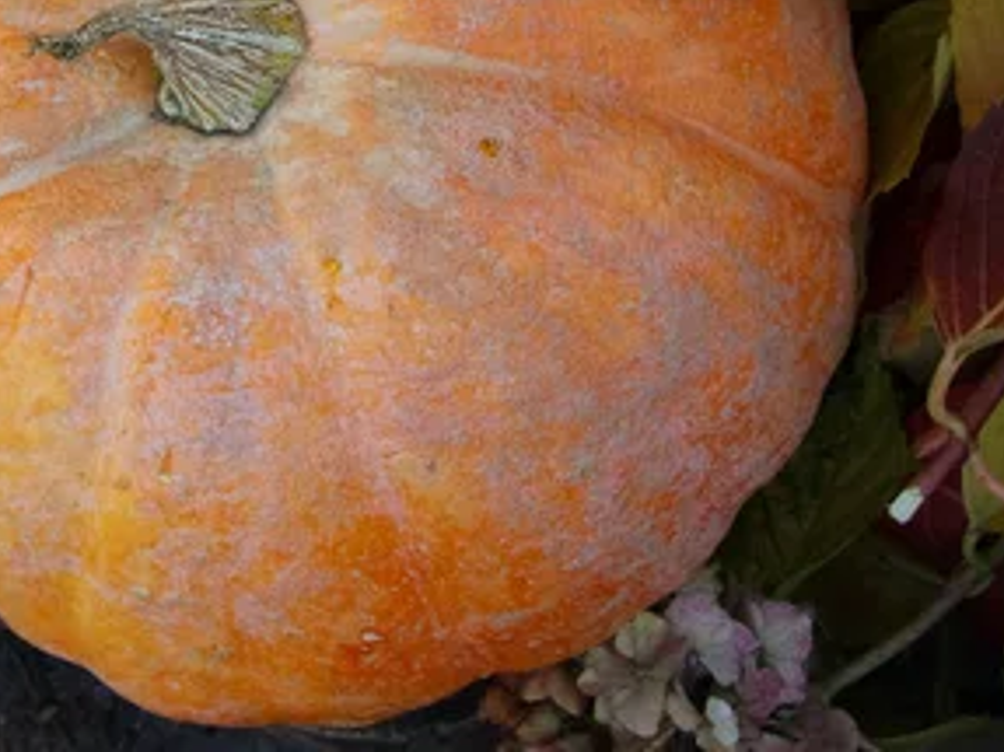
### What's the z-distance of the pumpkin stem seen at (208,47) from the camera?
~0.754m

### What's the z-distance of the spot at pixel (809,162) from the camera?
~0.810m

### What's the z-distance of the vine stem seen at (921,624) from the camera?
~0.906m

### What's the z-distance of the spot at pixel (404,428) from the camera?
~0.770m

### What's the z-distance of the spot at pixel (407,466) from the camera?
~0.776m

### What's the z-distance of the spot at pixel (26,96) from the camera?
~0.790m

